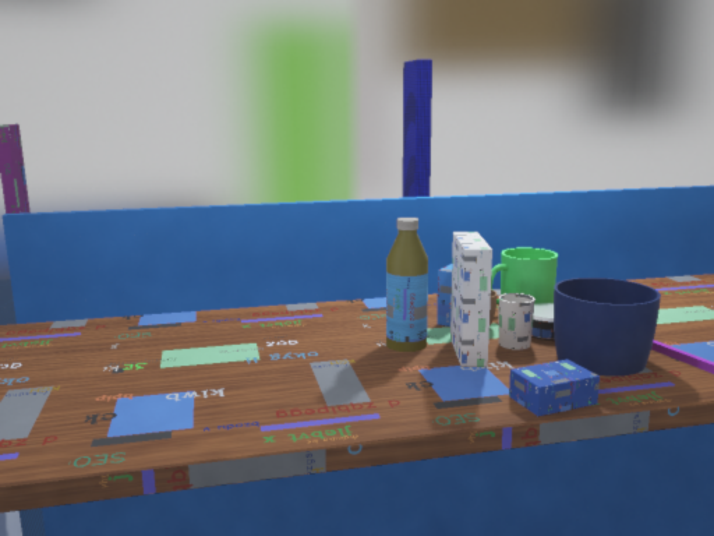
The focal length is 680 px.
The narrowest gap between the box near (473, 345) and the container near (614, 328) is 3.6 in.
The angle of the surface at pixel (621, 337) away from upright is 4 degrees.
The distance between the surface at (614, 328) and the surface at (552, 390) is 5.8 in.
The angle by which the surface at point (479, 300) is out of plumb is 0 degrees.
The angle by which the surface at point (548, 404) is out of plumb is 0 degrees.
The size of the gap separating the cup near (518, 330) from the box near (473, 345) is 1.2 in.
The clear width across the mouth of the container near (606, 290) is 5.0 in.
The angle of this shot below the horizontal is 14 degrees.
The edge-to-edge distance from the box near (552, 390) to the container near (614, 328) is 1.9 in.
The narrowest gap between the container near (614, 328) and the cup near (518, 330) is 1.2 in.
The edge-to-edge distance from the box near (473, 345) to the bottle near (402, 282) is 1.5 in.
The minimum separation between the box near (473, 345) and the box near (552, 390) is 3.5 in.
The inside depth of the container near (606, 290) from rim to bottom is 3.8 in.
